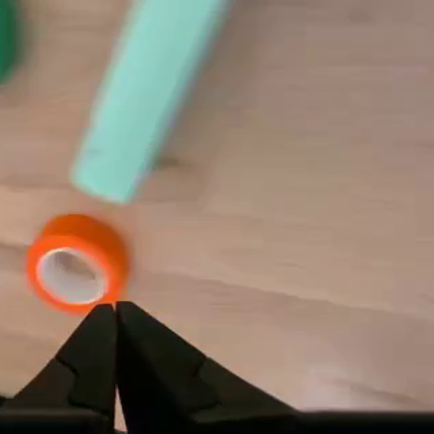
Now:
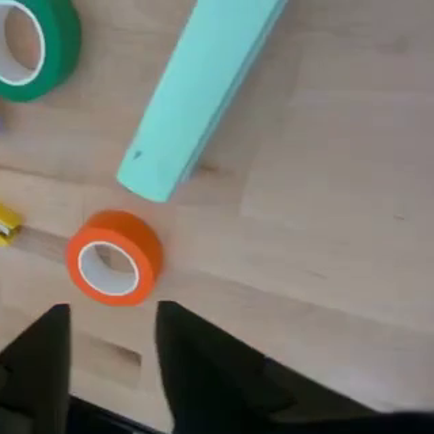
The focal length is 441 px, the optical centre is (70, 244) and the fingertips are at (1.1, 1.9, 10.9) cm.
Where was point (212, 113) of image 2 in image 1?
[165, 104]
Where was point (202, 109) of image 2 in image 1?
[156, 99]
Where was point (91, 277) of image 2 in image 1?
[54, 287]
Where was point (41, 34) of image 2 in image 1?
out of view
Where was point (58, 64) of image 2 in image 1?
out of view
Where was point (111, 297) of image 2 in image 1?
[77, 306]
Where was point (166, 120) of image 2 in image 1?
[120, 113]
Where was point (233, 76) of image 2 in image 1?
[184, 62]
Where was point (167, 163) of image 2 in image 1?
[124, 160]
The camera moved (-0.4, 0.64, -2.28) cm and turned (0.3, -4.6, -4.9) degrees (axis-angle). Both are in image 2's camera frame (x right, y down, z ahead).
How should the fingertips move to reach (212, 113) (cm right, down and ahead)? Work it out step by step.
Match in image 1: (165, 104)
Lens distortion: small
With the camera's turn undone = (165, 104) rotated by (-0.3, 4.6, 4.9) degrees = (214, 114)
Disparity in x = 214 - 212 = 2 px, too small to triangulate
Depth by eye: about 18.3 cm
Right of the camera = (x - centre x) * depth / focal length = (212 - 70) * 18.3 / 441 = 5.9 cm
Down from the camera = (y - centre y) * depth / focal length = (113 - 244) * 18.3 / 441 = -5.4 cm
From the fingertips = (right, down, depth) - fingertips = (5.9, -5.4, 18.3) - (1.1, 1.9, 10.9) = (4.8, -7.3, 7.4) cm
Would closing now pinch that exact spot? no
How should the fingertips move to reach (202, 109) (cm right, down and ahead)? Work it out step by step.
Match in image 1: (156, 99)
Lens distortion: small
With the camera's turn undone = (156, 99) rotated by (-0.3, 4.6, 4.9) degrees = (206, 108)
Disparity in x = 206 - 202 = 4 px, too small to triangulate
Depth by eye: about 18.3 cm
Right of the camera = (x - centre x) * depth / focal length = (202 - 70) * 18.3 / 441 = 5.5 cm
Down from the camera = (y - centre y) * depth / focal length = (109 - 244) * 18.3 / 441 = -5.6 cm
From the fingertips = (right, down, depth) - fingertips = (5.5, -5.6, 18.3) - (1.1, 1.9, 10.9) = (4.4, -7.5, 7.4) cm
Would closing now pinch that exact spot? no
